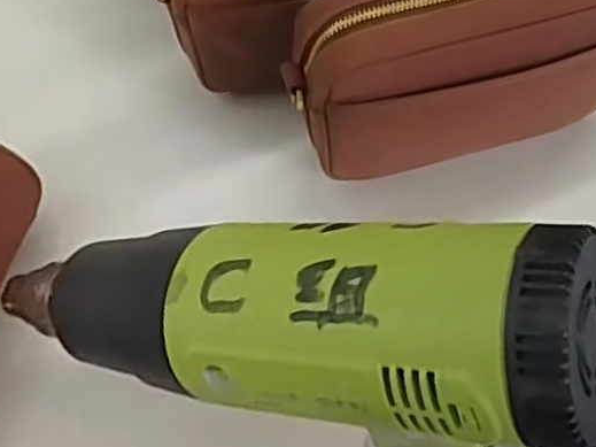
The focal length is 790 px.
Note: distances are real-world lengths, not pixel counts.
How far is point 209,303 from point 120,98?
0.730ft

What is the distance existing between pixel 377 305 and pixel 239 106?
10.50 inches

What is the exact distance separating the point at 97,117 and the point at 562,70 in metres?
0.266

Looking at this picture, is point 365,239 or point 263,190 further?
point 263,190

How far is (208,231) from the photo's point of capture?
0.311m

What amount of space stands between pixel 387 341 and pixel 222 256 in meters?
0.076

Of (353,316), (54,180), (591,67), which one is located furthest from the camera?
(54,180)

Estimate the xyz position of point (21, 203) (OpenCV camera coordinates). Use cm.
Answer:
(-14.5, -1.1, 43.0)

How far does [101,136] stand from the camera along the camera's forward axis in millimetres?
463

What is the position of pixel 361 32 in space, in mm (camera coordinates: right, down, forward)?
(31, -92, 372)

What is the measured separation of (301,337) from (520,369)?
0.074m

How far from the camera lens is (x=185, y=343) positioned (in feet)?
0.962

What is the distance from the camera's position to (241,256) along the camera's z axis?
28.7cm

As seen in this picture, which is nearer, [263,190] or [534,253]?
[534,253]

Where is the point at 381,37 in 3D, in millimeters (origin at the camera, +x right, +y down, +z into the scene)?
(41, -90, 372)

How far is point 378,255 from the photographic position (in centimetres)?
25.7

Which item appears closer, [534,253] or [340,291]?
[534,253]

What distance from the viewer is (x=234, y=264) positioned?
287 mm

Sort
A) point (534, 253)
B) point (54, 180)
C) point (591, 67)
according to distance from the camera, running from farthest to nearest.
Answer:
point (54, 180) > point (591, 67) > point (534, 253)

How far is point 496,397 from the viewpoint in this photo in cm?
22.7

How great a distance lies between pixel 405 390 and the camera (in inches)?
9.59

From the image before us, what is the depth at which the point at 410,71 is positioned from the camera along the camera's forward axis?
15.09 inches

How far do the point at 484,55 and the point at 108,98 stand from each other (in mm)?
224
